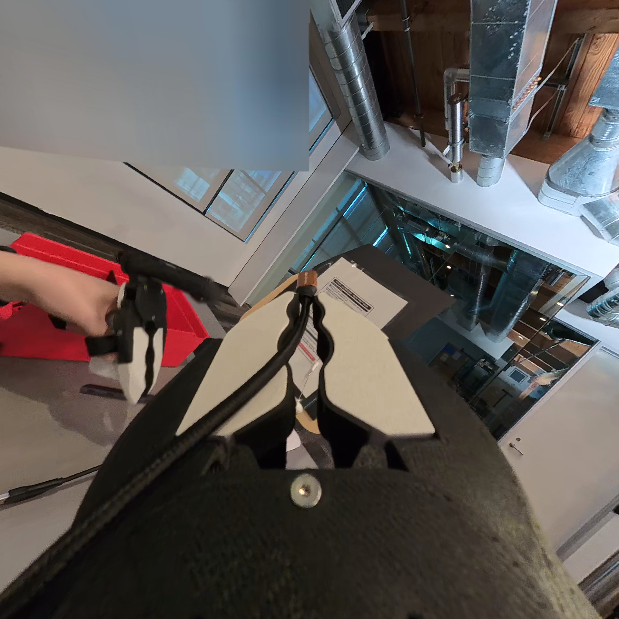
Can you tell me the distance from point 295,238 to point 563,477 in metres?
4.25

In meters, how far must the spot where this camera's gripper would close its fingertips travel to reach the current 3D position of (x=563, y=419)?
4.17

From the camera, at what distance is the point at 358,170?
3457mm

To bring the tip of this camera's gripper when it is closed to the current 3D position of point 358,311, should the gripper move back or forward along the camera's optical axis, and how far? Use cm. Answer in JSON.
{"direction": "forward", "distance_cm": 41.4}

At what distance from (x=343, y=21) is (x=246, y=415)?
2979 millimetres

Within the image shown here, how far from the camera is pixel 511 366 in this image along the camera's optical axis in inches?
150.13

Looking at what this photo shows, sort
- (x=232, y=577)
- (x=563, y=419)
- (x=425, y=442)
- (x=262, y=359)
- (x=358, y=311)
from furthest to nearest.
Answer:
(x=563, y=419) > (x=358, y=311) > (x=262, y=359) > (x=425, y=442) > (x=232, y=577)

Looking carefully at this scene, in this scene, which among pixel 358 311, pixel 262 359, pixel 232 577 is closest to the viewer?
pixel 232 577

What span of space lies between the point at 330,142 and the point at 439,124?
4.422 feet

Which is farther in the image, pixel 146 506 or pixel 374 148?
pixel 374 148

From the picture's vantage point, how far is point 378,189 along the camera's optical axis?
4.46 m

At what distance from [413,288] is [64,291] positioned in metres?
0.60

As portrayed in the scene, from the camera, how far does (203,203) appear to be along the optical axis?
3.06 metres

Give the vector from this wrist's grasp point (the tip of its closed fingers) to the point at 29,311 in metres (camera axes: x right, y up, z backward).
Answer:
(-0.361, -0.010, -0.191)

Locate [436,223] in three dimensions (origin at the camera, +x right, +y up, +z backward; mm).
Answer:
(1822, 1232, -3739)

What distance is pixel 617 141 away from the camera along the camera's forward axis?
64.41 inches

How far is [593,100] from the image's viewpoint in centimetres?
150.2

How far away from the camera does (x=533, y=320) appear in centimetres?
483.2

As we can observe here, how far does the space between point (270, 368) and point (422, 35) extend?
147.93 inches

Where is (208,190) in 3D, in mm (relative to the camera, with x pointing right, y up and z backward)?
(-1167, 1380, -3009)

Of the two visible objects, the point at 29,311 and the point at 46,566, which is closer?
the point at 46,566

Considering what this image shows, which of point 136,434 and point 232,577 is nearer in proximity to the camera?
point 232,577

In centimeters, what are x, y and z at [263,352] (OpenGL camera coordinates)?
(-1.6, -1.5, -9.0)

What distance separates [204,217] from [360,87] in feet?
7.02

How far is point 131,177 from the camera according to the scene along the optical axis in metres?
2.43

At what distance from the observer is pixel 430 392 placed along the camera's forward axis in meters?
0.07

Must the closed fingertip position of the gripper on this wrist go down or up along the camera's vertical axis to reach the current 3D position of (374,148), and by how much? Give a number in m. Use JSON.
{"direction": "up", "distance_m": 1.987}
